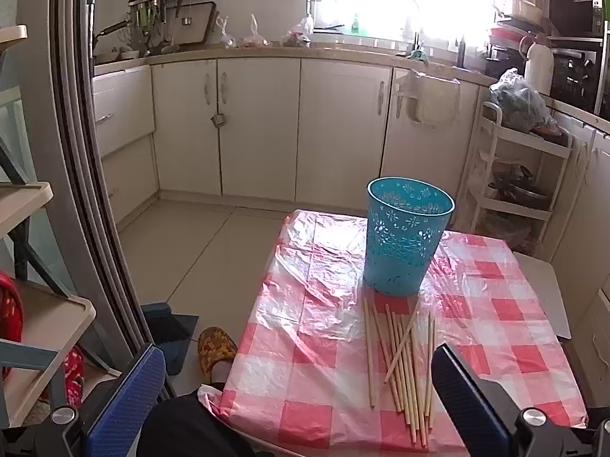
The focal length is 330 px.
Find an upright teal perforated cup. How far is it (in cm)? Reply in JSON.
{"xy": [407, 238], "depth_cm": 44.6}
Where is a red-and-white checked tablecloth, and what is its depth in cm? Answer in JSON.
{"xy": [299, 366], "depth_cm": 39.7}
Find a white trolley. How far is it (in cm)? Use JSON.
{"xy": [520, 209], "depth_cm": 107.4}
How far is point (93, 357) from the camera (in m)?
0.44
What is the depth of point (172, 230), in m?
1.47
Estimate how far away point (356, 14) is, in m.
1.49
